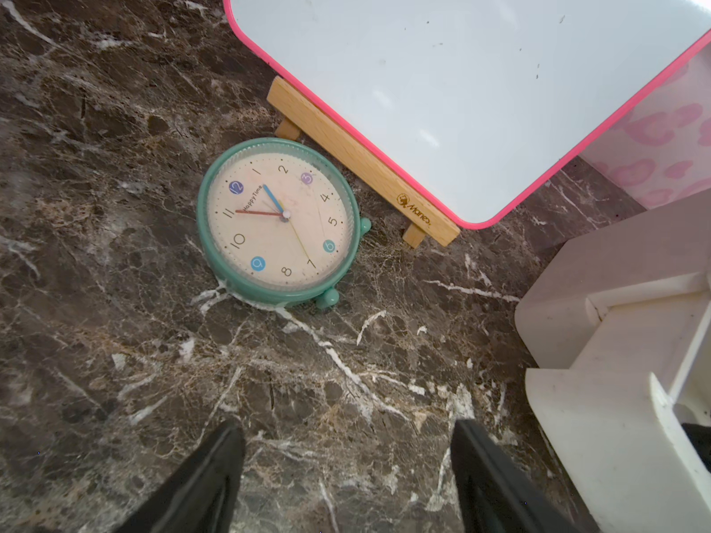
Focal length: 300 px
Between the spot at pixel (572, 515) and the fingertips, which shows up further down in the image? the spot at pixel (572, 515)
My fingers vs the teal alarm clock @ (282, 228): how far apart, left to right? 5.0 cm left
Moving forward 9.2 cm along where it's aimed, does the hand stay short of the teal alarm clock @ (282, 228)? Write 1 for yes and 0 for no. 1
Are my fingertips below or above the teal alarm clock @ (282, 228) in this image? below
